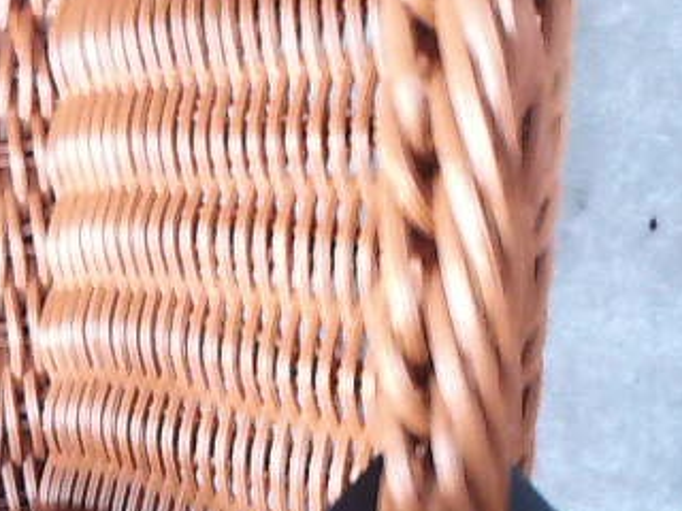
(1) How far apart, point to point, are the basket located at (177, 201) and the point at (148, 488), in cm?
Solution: Approx. 6.3 centimetres
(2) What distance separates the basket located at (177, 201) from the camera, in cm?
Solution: Approx. 20.9 centimetres
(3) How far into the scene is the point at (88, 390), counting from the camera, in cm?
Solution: Approx. 22.9 centimetres
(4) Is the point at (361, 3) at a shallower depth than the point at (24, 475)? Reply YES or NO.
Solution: YES
